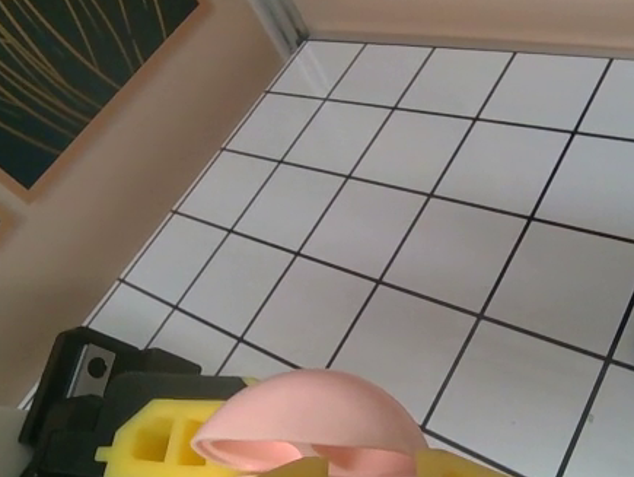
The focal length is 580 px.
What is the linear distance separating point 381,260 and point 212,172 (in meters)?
0.283

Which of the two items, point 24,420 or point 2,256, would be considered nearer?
point 24,420

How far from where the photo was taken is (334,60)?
2.439ft

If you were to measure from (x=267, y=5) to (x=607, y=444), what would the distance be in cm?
68.9

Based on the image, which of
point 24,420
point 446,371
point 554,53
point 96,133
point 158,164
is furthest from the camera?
point 158,164

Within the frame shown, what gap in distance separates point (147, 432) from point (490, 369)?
33.3cm

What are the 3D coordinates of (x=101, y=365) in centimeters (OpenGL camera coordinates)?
(-6.3, -3.7, -17.0)

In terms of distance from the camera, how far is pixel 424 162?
57.1 centimetres

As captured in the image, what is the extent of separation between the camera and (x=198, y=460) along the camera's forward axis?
12.8 cm

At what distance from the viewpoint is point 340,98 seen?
692 mm

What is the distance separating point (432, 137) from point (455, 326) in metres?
0.220

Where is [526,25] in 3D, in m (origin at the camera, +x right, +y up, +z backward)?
(0.227, 0.230, -0.618)

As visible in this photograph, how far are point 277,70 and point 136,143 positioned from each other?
21.1 cm

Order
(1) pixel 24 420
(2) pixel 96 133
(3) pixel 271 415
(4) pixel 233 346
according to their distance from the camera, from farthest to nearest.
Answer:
(2) pixel 96 133, (4) pixel 233 346, (1) pixel 24 420, (3) pixel 271 415

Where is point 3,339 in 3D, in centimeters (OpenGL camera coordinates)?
(-34.4, -11.2, -65.1)

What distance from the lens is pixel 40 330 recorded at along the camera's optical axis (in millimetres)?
676

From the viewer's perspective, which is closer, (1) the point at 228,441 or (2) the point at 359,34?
(1) the point at 228,441

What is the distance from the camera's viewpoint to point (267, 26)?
32.69 inches

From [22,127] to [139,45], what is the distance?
0.166m

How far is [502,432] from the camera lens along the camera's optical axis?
387mm

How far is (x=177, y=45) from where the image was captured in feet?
2.415

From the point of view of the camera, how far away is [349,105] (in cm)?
67.7

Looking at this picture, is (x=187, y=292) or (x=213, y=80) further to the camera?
(x=213, y=80)
